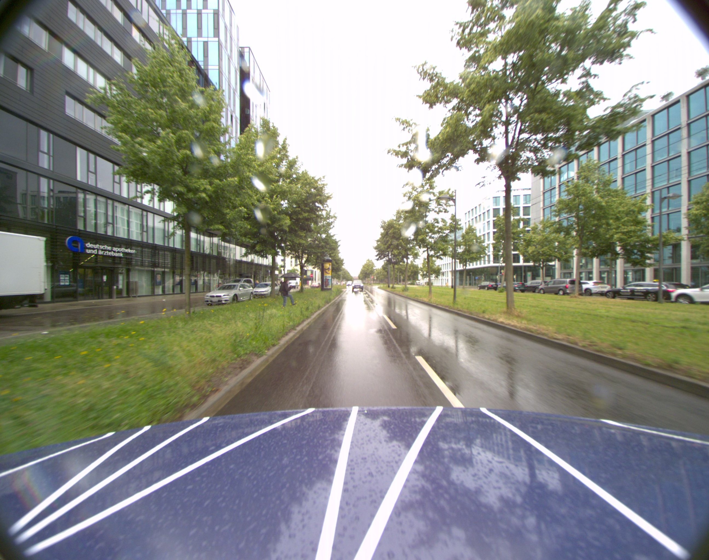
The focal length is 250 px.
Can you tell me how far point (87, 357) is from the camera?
4.70m

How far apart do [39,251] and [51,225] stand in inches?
302

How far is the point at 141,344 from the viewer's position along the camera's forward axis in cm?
580

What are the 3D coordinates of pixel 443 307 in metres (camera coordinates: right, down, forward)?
(4.87, 1.38, 13.77)

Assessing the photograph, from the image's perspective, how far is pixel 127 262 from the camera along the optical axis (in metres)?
20.6

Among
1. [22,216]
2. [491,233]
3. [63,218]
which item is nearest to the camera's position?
[22,216]

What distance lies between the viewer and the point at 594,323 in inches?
347

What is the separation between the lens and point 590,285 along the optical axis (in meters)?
26.8

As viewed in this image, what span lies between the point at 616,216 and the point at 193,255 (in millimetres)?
39188

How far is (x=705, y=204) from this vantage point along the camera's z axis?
1914cm

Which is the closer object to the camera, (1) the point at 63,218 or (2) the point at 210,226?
(2) the point at 210,226

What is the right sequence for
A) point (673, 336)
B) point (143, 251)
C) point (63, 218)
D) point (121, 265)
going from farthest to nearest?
point (143, 251) > point (121, 265) > point (63, 218) > point (673, 336)

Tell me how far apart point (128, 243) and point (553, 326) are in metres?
29.3

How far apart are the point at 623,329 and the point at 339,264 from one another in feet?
138

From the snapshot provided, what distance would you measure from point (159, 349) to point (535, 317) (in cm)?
1274

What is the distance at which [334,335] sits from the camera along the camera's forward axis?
7631mm

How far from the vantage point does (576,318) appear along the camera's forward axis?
1011 centimetres

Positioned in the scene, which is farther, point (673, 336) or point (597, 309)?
point (597, 309)

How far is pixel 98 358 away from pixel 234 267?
121ft

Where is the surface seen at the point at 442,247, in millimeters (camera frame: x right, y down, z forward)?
(5836, -2363, 16778)

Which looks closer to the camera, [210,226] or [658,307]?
[210,226]

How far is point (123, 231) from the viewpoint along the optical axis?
2094 centimetres

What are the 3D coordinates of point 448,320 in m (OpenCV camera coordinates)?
(3.93, 1.58, 10.55)
